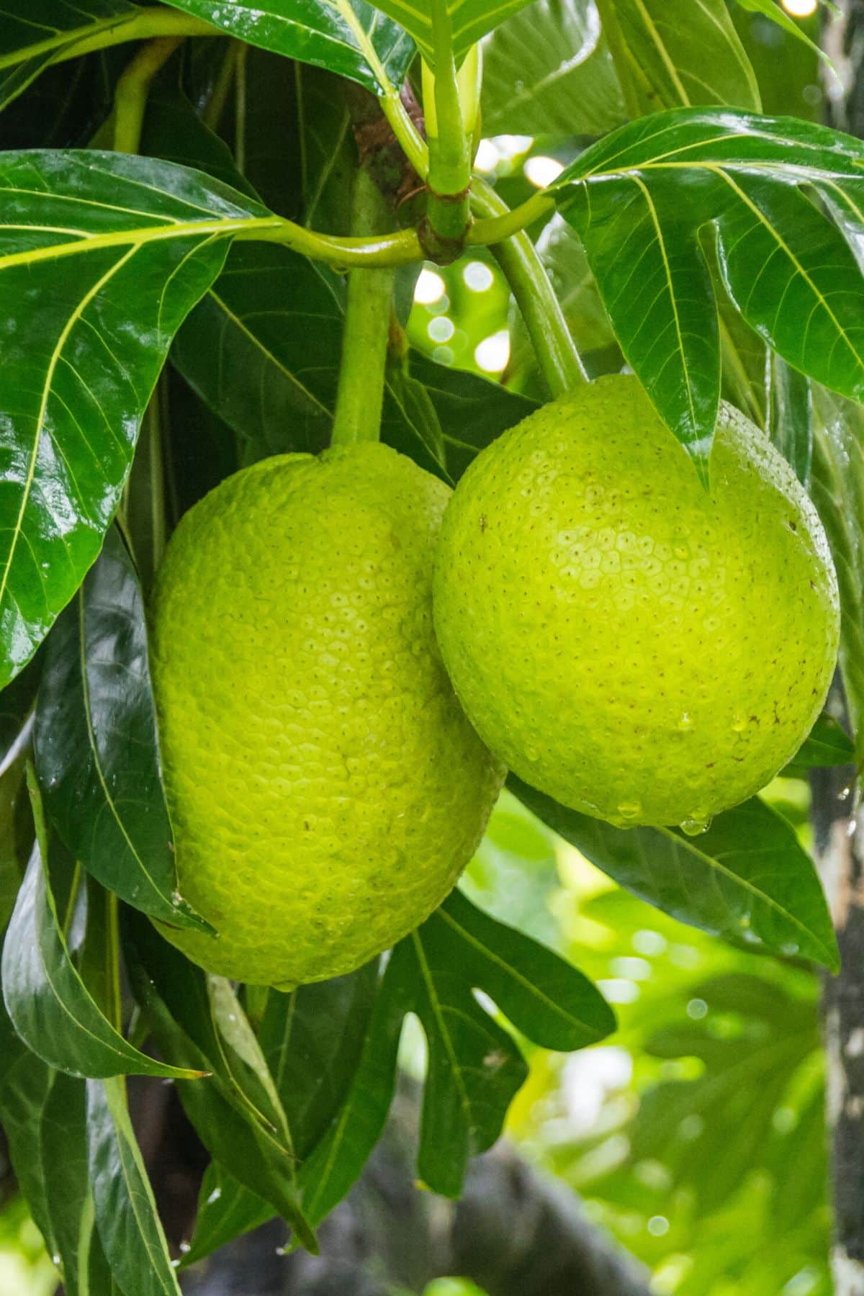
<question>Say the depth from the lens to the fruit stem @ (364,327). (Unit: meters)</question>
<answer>Approximately 0.814 meters</answer>
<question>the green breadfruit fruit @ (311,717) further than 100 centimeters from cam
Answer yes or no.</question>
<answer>No</answer>
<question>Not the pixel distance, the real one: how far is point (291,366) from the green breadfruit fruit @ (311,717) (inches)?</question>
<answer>Approximately 7.9 inches</answer>
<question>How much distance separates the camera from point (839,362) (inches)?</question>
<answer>Approximately 25.6 inches</answer>
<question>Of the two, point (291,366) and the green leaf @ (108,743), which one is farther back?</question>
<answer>Point (291,366)</answer>
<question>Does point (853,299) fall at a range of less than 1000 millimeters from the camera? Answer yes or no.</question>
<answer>Yes</answer>
